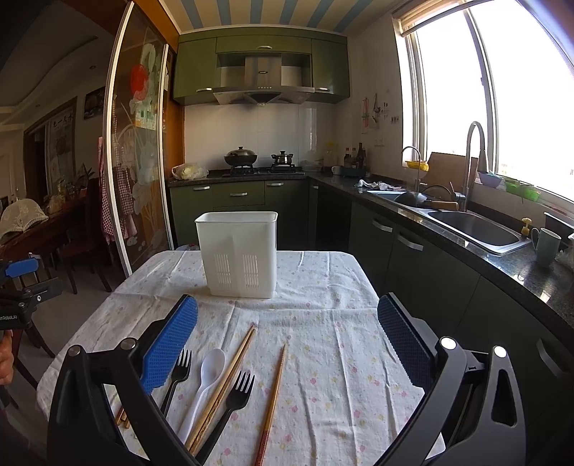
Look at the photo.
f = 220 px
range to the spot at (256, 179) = 1.9 m
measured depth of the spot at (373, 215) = 0.9 m
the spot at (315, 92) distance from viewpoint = 1.8 m
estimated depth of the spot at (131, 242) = 1.2 m
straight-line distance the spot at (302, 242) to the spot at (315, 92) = 1.5 m
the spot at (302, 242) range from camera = 2.2 m
